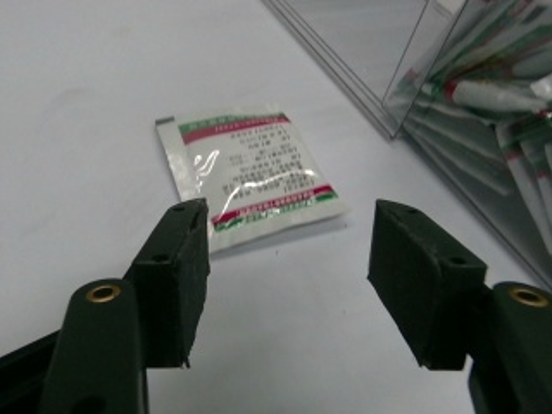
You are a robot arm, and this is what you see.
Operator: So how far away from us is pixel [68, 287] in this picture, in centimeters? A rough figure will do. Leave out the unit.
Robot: 18
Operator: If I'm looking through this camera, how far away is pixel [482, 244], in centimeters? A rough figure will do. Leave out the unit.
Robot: 25
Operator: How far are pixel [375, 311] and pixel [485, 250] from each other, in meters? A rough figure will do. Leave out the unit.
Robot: 0.09
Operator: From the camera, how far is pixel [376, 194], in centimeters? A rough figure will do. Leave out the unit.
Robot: 26
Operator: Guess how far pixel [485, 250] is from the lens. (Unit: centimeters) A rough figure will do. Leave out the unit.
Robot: 24
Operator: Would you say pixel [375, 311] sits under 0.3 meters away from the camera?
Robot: Yep
